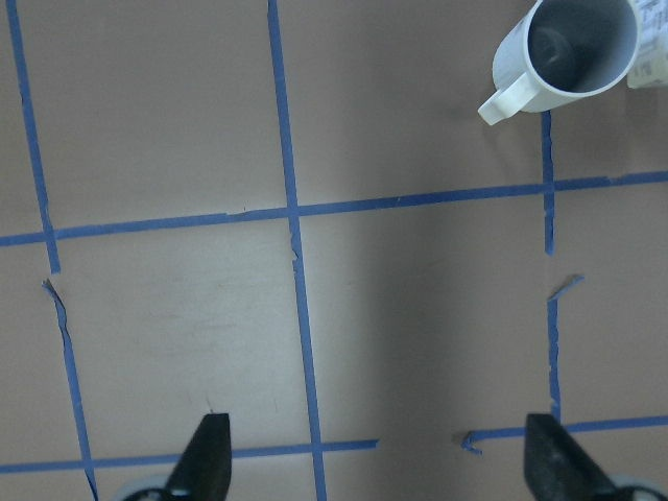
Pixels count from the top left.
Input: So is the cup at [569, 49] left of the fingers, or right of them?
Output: Right
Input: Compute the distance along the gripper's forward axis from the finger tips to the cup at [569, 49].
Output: About 29.3 cm
